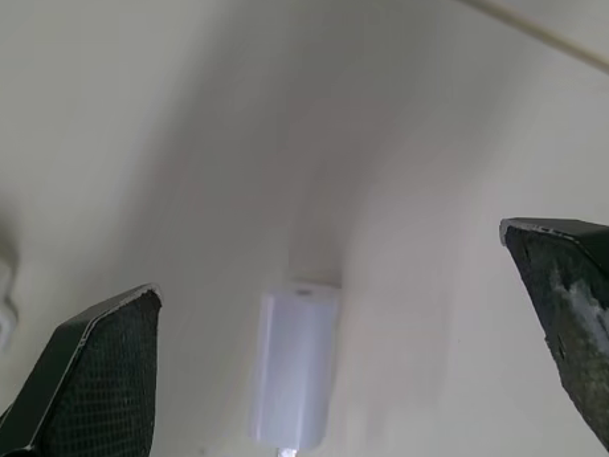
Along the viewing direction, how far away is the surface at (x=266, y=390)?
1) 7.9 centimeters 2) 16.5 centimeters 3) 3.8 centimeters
2) 16.5 centimeters
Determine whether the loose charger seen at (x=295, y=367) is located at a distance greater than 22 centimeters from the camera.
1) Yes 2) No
2) No
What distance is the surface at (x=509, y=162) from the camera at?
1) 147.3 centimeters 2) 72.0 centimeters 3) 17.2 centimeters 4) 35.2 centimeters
3) 17.2 centimeters
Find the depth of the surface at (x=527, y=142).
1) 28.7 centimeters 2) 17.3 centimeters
2) 17.3 centimeters
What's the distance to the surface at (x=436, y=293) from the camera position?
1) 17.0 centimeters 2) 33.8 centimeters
1) 17.0 centimeters
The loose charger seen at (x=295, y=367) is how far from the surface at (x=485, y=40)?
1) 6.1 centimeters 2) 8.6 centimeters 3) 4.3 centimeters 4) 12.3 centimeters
4) 12.3 centimeters
